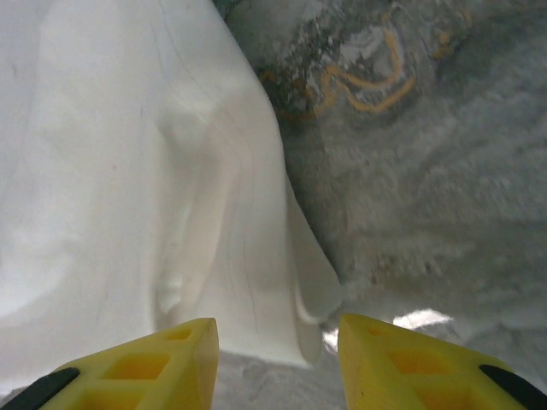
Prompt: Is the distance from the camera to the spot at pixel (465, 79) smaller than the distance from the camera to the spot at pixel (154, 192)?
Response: yes

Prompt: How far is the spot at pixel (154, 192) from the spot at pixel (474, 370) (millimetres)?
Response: Approximately 109 millimetres.

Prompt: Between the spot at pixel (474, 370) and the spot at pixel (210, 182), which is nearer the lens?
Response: That would be the spot at pixel (474, 370).

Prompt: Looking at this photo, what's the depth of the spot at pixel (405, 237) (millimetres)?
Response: Maybe 95 millimetres.

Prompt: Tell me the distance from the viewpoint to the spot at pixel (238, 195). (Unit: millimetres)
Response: About 110 millimetres from the camera.

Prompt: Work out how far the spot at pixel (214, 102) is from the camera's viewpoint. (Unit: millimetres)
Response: 102 millimetres or so.

